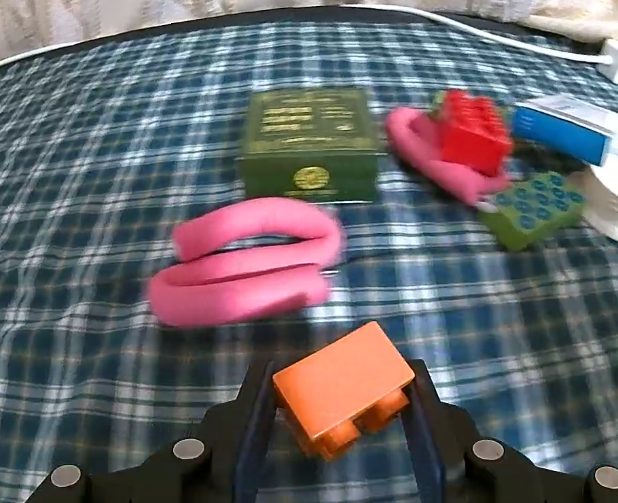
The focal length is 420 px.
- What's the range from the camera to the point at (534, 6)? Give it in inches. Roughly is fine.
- Maybe 14 inches.
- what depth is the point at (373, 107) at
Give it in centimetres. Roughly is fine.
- Around 27 centimetres.
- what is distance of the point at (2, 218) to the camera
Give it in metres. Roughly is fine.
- Around 0.21 metres.
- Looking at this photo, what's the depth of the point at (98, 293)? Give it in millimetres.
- Depth: 172 millimetres.
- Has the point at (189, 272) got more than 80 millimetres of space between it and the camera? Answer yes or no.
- Yes.
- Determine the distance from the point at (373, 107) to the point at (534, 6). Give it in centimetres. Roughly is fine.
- Roughly 27 centimetres in a straight line.
